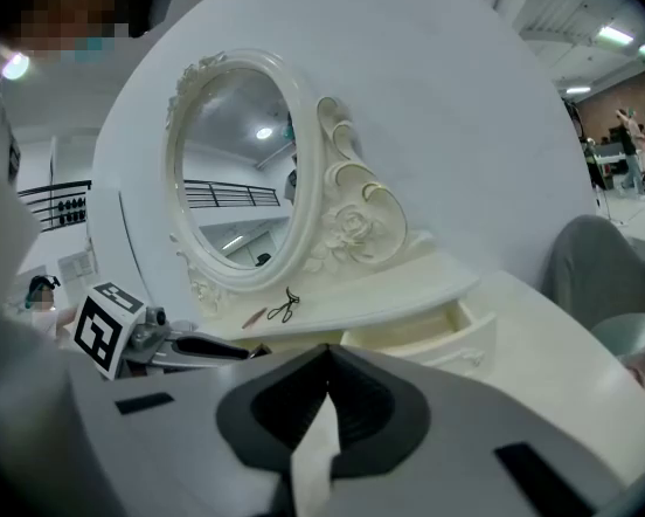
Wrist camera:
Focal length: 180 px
(1) For this image, determine the depth of the drawer. Measure in cm. Leave out the unit. (Use "none" if it's out of view.)
Solution: 20.6
